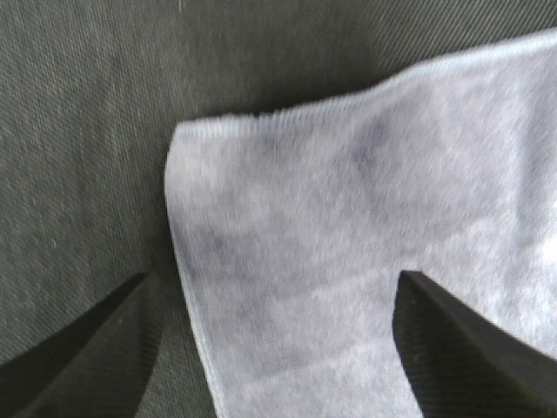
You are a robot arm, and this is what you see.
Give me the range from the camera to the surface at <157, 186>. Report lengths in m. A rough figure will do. 0.18 metres
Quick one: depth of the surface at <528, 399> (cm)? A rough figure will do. 6 centimetres
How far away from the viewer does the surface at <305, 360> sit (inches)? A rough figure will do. 7 inches
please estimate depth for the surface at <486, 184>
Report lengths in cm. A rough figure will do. 19 centimetres
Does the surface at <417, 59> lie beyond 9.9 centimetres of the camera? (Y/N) Y
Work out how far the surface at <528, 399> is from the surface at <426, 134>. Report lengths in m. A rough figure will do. 0.14 metres
